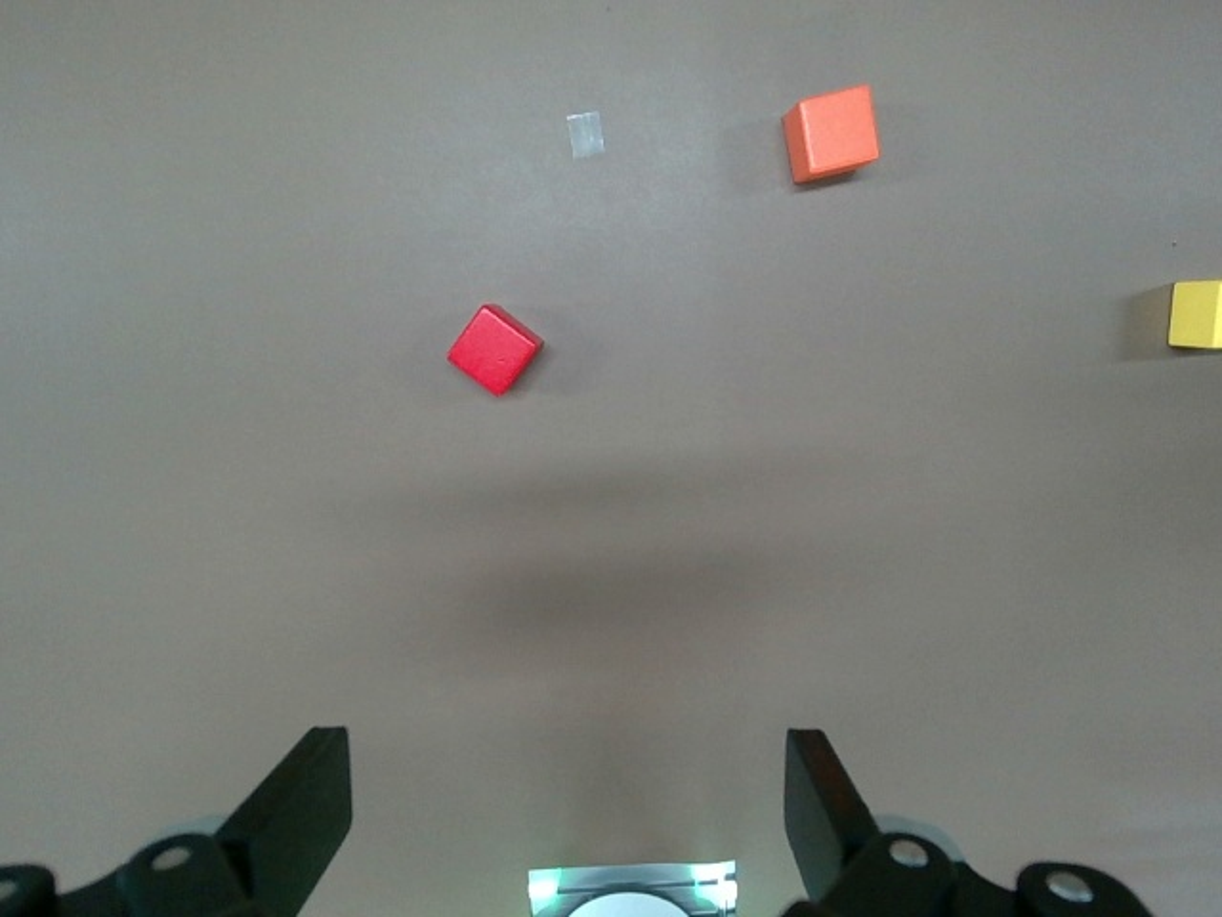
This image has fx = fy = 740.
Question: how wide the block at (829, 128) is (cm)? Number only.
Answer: 6.0

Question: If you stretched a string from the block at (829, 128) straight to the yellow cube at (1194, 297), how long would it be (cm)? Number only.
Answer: 31.9

